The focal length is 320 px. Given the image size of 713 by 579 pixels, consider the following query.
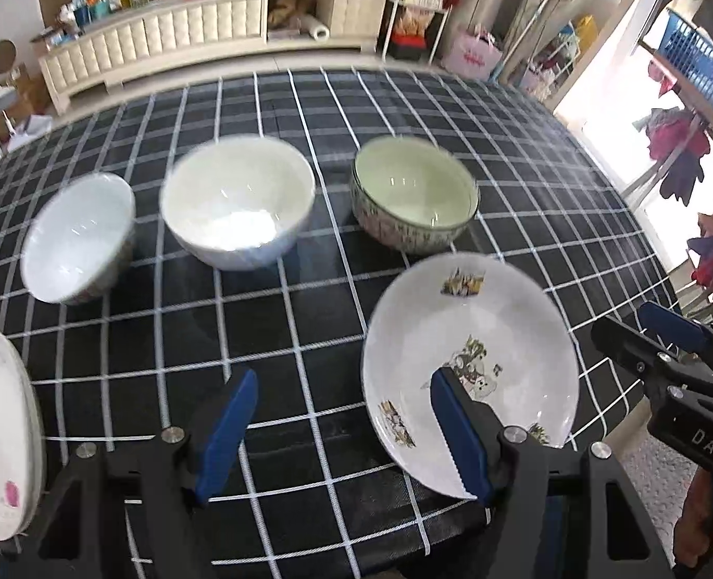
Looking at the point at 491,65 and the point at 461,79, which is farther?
the point at 491,65

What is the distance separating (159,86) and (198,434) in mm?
1568

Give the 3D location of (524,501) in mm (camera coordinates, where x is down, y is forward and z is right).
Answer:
(46, 51, 37)

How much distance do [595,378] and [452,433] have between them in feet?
0.855

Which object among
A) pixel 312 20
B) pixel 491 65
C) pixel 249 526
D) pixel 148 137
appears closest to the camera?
pixel 249 526

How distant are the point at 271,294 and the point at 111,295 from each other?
0.450 ft

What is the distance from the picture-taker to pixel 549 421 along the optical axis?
19.6 cm

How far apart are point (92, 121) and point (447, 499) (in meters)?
0.591

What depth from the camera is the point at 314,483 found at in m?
0.174

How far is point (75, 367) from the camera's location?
0.169m

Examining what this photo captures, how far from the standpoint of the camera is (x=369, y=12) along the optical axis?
1140 mm

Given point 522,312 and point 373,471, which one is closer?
point 373,471

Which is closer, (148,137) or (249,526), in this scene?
(249,526)

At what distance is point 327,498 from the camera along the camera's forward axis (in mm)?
171

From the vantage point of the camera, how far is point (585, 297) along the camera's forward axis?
11.19 inches

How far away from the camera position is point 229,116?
0.316m

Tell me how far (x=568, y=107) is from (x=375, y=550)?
198.5cm

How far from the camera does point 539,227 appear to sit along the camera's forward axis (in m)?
0.317

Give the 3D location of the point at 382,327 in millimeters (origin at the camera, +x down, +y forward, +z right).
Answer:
(23, 197, 16)

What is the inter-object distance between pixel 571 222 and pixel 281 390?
0.386 m

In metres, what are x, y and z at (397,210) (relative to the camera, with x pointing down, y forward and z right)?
(-0.071, 0.278, 0.037)

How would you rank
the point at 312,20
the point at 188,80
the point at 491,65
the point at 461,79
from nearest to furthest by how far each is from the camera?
the point at 461,79
the point at 188,80
the point at 312,20
the point at 491,65

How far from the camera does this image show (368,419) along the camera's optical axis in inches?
7.84
